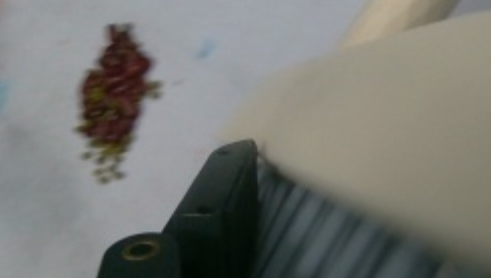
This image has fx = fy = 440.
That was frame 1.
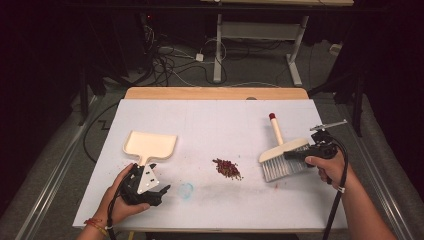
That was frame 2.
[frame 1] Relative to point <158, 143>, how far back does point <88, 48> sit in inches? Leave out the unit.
3.0
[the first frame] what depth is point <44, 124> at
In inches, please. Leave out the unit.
11.7
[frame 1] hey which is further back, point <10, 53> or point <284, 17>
point <10, 53>
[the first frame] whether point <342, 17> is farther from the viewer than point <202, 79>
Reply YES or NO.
NO
